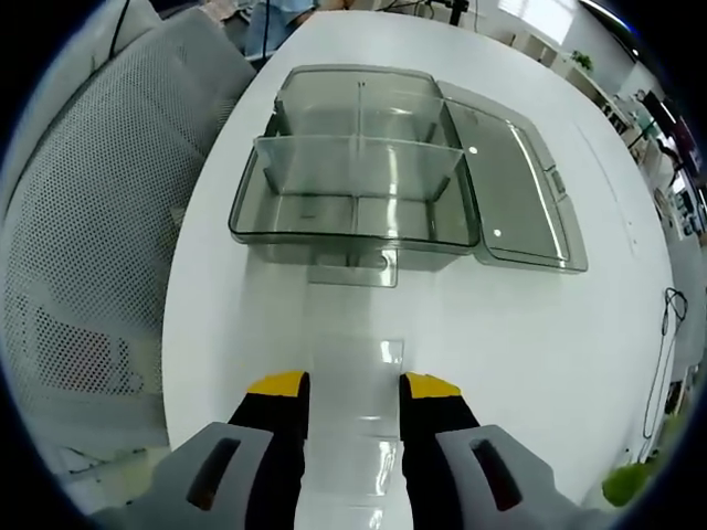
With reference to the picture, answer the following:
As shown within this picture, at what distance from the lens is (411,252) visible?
0.101m

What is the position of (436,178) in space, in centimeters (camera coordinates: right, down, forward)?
(4.9, -5.5, 12.6)

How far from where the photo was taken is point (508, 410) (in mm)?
112

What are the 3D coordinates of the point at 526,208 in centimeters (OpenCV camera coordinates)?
(12.1, -4.4, 12.7)

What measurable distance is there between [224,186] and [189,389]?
0.151 m

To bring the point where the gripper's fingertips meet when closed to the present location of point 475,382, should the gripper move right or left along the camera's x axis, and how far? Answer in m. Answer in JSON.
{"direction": "right", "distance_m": 0.071}

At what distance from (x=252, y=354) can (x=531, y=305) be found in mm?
190

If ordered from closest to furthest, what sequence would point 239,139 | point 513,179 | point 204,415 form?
point 204,415
point 513,179
point 239,139

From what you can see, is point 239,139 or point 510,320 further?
point 239,139

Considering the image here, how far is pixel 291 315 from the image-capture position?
12.9 centimetres

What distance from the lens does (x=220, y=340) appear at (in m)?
0.123

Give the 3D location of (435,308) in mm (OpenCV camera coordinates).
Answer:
(48, 23, 131)

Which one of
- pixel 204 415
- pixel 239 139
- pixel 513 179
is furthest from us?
pixel 239 139

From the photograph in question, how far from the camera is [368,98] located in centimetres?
16.4

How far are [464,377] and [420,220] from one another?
103 mm

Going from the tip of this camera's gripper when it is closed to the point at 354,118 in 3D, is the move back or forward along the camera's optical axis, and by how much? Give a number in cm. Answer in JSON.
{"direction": "forward", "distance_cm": 4.6}

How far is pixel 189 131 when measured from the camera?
6.58 inches

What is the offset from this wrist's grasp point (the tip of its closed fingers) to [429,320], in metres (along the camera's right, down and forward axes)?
(0.040, -0.032, 0.004)

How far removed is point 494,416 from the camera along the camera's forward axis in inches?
4.38

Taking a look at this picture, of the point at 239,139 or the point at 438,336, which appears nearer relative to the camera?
the point at 438,336

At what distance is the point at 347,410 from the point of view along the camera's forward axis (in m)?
0.115

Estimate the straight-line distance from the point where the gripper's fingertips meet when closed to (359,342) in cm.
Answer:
2.2

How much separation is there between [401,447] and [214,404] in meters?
0.118

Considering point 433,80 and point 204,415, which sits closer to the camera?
point 204,415

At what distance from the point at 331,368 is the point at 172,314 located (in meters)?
0.117

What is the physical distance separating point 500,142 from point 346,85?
5.37 inches

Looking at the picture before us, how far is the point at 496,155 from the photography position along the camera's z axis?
0.138 metres
